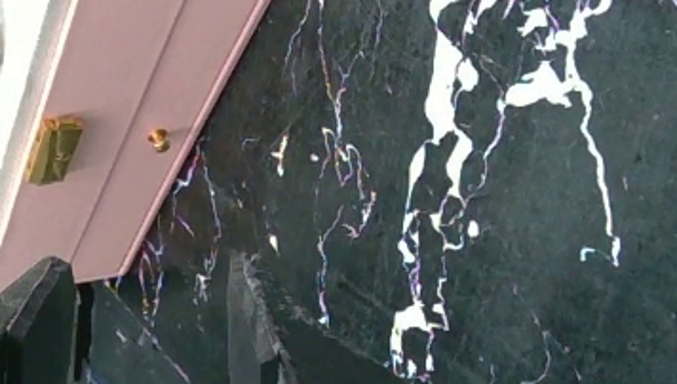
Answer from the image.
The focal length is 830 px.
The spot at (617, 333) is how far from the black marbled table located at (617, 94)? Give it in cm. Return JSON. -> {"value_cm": 5.8}
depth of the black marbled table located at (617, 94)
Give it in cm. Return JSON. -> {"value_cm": 20.7}
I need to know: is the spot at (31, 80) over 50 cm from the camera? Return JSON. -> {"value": false}
